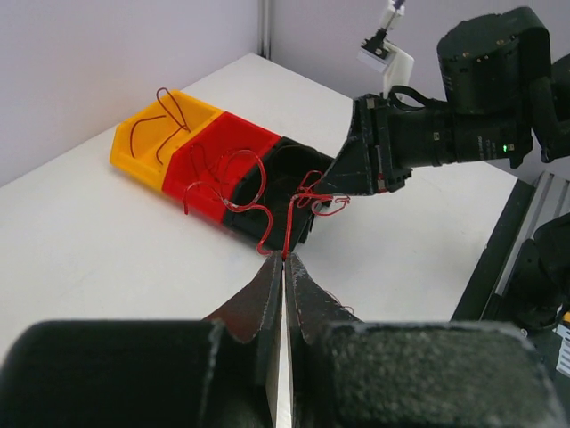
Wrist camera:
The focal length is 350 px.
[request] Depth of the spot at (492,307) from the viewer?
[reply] 0.504 metres
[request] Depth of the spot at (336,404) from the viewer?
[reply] 0.029 metres
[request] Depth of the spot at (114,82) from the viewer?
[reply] 0.651 metres
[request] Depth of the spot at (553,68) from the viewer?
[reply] 0.288 metres
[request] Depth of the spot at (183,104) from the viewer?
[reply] 0.653 metres
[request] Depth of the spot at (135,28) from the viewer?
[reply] 0.629 metres
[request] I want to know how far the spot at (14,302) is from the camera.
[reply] 0.465 metres
